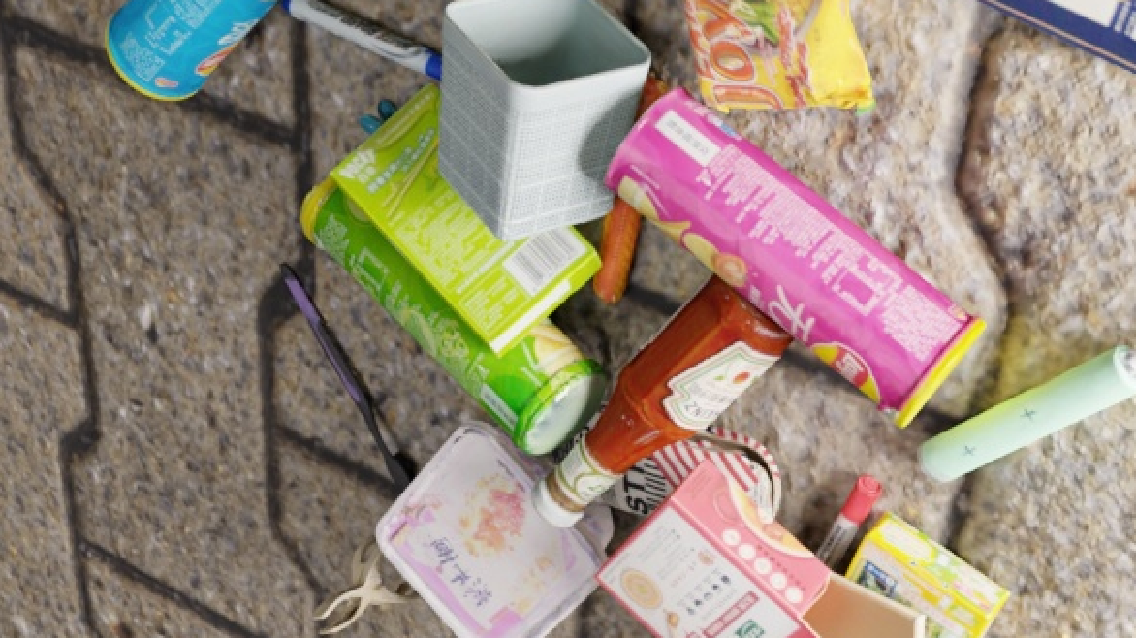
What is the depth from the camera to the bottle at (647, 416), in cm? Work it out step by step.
Opposite edges: (545, 519), (757, 309)
Physical span parallel to the image plane ~ 17.5 cm
Span in the image = sqrt((757 - 545)**2 + (519 - 309)**2) = 298 px
Focal length ~ 1780 px
Depth = focal length * physical span / span in the image = 1780 * 17.5 / 298 = 104.5 cm
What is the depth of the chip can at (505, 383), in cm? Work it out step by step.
Opposite edges: (327, 178), (581, 428)
Physical span parallel to the image plane ~ 22.1 cm
Span in the image = sqrt((581 - 327)**2 + (428 - 178)**2) = 356 px
Depth = focal length * physical span / span in the image = 1780 * 22.1 / 356 = 110.5 cm
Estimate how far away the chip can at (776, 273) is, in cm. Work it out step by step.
Opposite edges: (634, 123), (948, 377)
Physical span parallel to the image plane ~ 21.7 cm
Span in the image = sqrt((948 - 634)**2 + (377 - 123)**2) = 404 px
Depth = focal length * physical span / span in the image = 1780 * 21.7 / 404 = 95.6 cm
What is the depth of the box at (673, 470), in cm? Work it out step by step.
Opposite edges: (601, 497), (784, 498)
Physical span parallel to the image plane ~ 11.3 cm
Span in the image = sqrt((784 - 601)**2 + (498 - 497)**2) = 183 px
Depth = focal length * physical span / span in the image = 1780 * 11.3 / 183 = 109.9 cm
